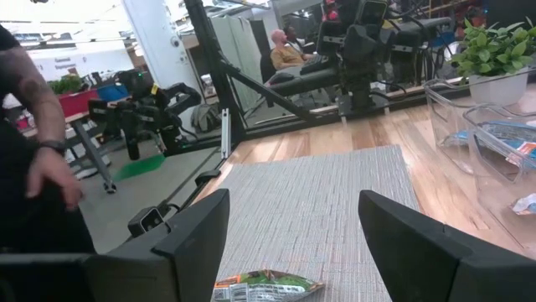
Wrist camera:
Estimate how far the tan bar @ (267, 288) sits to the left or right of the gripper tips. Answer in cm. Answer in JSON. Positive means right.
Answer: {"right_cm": -1.3}
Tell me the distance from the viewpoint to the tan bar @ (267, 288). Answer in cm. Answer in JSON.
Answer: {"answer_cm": 27.4}
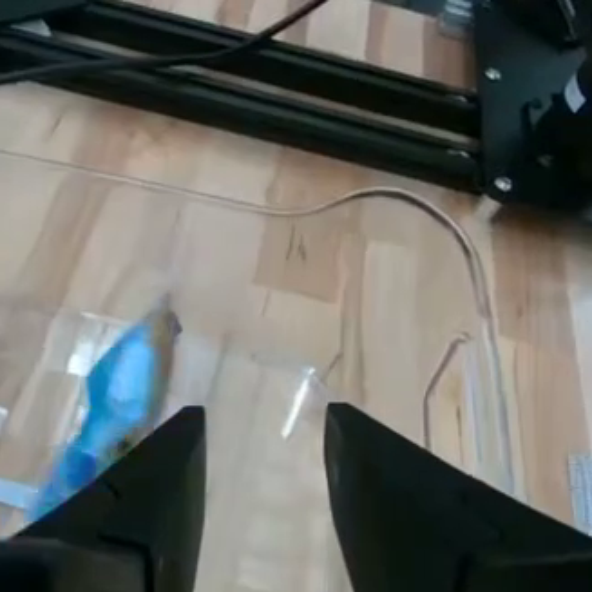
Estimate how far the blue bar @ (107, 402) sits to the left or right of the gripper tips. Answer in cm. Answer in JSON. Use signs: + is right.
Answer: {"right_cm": -5.8}
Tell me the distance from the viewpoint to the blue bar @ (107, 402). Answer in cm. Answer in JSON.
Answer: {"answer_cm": 25.3}
